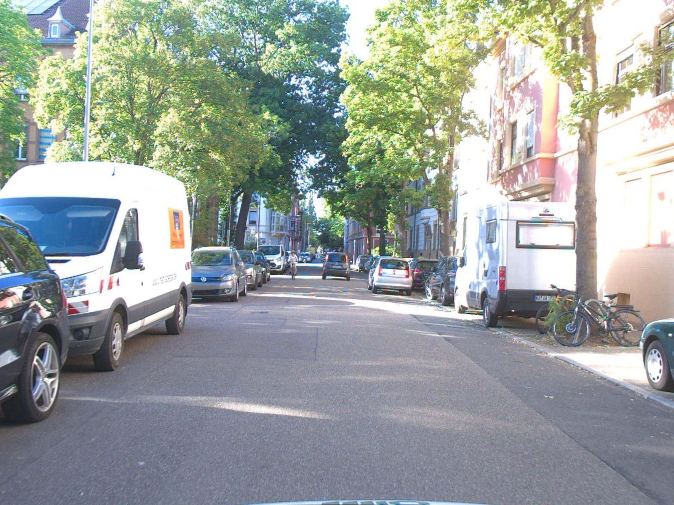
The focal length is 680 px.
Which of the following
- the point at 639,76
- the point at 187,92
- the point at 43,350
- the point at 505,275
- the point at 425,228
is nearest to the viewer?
the point at 43,350

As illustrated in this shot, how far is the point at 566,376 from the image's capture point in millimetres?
9595

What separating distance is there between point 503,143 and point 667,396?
21506 mm

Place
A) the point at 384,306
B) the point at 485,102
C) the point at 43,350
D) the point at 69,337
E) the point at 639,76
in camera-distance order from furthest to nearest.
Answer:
the point at 485,102 → the point at 384,306 → the point at 639,76 → the point at 69,337 → the point at 43,350

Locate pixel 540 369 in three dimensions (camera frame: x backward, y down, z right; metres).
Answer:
(-10.08, 1.66, 3.02)

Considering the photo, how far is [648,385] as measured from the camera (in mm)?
9022

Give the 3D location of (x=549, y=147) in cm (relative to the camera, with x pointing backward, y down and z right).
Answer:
(-2369, -349, 744)

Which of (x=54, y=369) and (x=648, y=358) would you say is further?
(x=648, y=358)

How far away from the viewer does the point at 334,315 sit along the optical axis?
16092mm

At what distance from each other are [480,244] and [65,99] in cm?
1643

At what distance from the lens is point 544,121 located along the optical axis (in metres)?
23.7

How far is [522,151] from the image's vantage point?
25.9m

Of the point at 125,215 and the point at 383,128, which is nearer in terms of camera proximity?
the point at 125,215

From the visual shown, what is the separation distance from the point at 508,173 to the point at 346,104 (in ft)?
25.4

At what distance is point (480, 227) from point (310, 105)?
39.1m

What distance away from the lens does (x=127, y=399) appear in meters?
6.80

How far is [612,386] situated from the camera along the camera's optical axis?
29.6 ft

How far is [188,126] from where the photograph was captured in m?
22.8

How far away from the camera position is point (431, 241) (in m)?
49.4

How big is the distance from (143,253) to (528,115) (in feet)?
66.4

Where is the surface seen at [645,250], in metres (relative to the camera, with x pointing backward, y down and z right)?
(-16.90, -0.04, 7.69)

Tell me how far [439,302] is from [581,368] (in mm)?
13515

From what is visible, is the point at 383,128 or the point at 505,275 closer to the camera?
the point at 505,275
